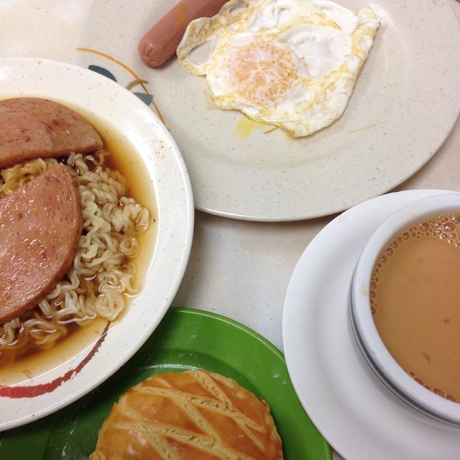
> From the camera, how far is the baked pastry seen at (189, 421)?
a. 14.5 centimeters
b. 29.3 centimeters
b.
